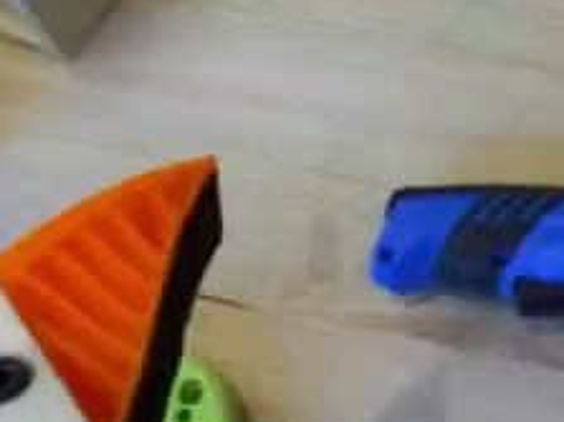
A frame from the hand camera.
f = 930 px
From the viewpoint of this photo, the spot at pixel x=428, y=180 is 39.3 centimeters away.
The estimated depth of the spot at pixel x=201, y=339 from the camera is 38.8 centimeters.
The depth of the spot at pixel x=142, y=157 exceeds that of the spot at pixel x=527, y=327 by 8.3 centimeters.
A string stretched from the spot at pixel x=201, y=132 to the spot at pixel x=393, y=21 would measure 10.5 centimeters.
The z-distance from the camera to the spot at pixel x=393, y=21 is 43.7 centimeters.
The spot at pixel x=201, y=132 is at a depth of 43.5 centimeters.
